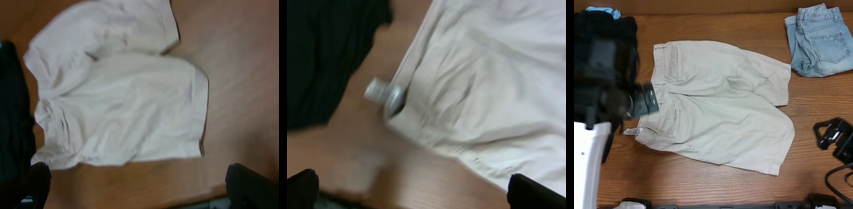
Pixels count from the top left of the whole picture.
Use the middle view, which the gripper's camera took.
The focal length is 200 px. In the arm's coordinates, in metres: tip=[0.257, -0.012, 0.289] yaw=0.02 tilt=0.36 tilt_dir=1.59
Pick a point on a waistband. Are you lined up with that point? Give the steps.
Waistband: pixel (415, 60)
Going straight down, the gripper lands at: (414, 113)
Error right in the image ≈ 0.002 m
Error up in the image ≈ 0.103 m
Image right, in the arm's axes = (cos(yaw), sin(yaw)) = (cos(0.02), sin(0.02)) = (1.000, 0.020)
Image up, in the arm's axes = (-sin(yaw), cos(yaw)) = (-0.020, 1.000)
Move = error right × image right + error up × image up = 0.002 × (1.000, 0.020) + 0.103 × (-0.020, 1.000) = (0.000, 0.103) m
New position = tip + move = (0.257, -0.012) + (0.000, 0.103) = (0.257, 0.091) m
Distance to move = √(0.000² + 0.103²) = 0.103 m
Lined up (within 0.02 m)? 0.103 ≥ 0.02, so no
